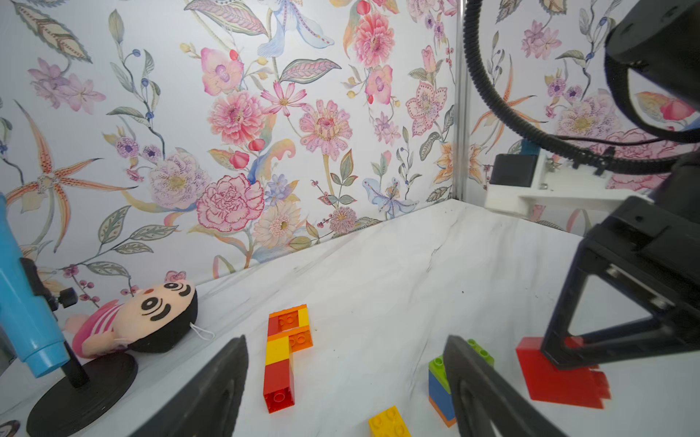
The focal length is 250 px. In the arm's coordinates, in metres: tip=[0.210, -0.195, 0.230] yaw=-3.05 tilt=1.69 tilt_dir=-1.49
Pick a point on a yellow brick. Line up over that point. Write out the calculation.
Yellow brick: pixel (387, 421)
Spot straight below the gripper: below the image
Error right in the image ≈ 0.020 m
Error up in the image ≈ 0.090 m
Image right, in the arm's axes = (cos(yaw), sin(yaw)) = (cos(-3.05), sin(-3.05)) = (-0.996, -0.091)
Image up, in the arm's axes = (-sin(yaw), cos(yaw)) = (0.091, -0.996)
Move = error right × image right + error up × image up = 0.020 × (-0.996, -0.091) + 0.090 × (0.091, -0.996) = (-0.012, -0.091) m
Target = tip + move = (0.210, -0.195) + (-0.012, -0.091) = (0.198, -0.286) m
Length of the move = √((-0.012)² + (-0.091)²) = 0.092 m
Lined up before the move (within 0.02 m)? 0.092 ≥ 0.02, so no
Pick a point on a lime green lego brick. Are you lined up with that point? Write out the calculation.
Lime green lego brick: pixel (436, 367)
Spot straight below the gripper: below the image
Error right in the image ≈ 0.080 m
Error up in the image ≈ 0.123 m
Image right, in the arm's axes = (cos(yaw), sin(yaw)) = (cos(-3.05), sin(-3.05)) = (-0.996, -0.091)
Image up, in the arm's axes = (-sin(yaw), cos(yaw)) = (0.091, -0.996)
Move = error right × image right + error up × image up = 0.080 × (-0.996, -0.091) + 0.123 × (0.091, -0.996) = (-0.068, -0.130) m
Target = tip + move = (0.210, -0.195) + (-0.068, -0.130) = (0.142, -0.325) m
Length of the move = √((-0.068)² + (-0.130)²) = 0.147 m
Lined up (within 0.02 m)? 0.147 ≥ 0.02, so no
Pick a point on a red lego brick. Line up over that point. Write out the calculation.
Red lego brick: pixel (579, 387)
Spot straight below the gripper: below the image
Error right in the image ≈ 0.137 m
Error up in the image ≈ 0.037 m
Image right, in the arm's axes = (cos(yaw), sin(yaw)) = (cos(-3.05), sin(-3.05)) = (-0.996, -0.091)
Image up, in the arm's axes = (-sin(yaw), cos(yaw)) = (0.091, -0.996)
Move = error right × image right + error up × image up = 0.137 × (-0.996, -0.091) + 0.037 × (0.091, -0.996) = (-0.133, -0.049) m
Target = tip + move = (0.210, -0.195) + (-0.133, -0.049) = (0.077, -0.244) m
Length of the move = √((-0.133)² + (-0.049)²) = 0.142 m
Lined up before the move (within 0.02 m)? 0.142 ≥ 0.02, so no
